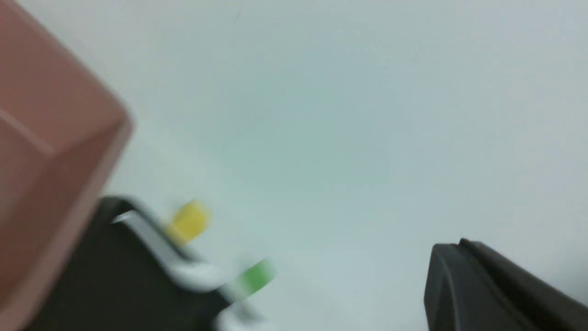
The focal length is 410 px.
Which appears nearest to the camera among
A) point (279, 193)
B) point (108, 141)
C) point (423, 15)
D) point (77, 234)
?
point (77, 234)

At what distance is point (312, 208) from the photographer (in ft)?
2.301

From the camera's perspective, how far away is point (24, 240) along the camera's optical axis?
0.982 ft

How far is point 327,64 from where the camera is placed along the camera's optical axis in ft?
1.889

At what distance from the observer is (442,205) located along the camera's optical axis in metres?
0.701

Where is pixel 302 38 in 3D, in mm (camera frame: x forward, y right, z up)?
(556, 9, 177)

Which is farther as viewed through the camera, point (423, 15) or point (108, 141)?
point (423, 15)

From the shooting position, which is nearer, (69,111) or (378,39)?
(69,111)

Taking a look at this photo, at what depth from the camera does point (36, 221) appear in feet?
1.046

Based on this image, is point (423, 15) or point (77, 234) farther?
point (423, 15)

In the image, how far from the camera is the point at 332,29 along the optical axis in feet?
1.808

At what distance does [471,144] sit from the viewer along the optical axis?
2.108ft

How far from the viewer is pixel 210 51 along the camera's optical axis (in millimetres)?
564

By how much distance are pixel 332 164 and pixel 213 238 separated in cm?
21.5

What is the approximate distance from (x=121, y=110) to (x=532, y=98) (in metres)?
0.552

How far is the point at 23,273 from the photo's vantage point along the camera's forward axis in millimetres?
253

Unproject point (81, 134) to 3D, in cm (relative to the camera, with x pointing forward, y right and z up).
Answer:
(43.1, -22.1, 3.7)

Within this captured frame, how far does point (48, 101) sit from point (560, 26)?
623 millimetres

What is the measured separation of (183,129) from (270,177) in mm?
154

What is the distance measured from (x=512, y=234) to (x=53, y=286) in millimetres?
705

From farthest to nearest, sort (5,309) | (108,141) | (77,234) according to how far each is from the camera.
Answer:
1. (108,141)
2. (77,234)
3. (5,309)

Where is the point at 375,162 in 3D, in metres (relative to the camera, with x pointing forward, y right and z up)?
(0.657, 0.125, 0.013)

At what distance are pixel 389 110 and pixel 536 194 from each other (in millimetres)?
306
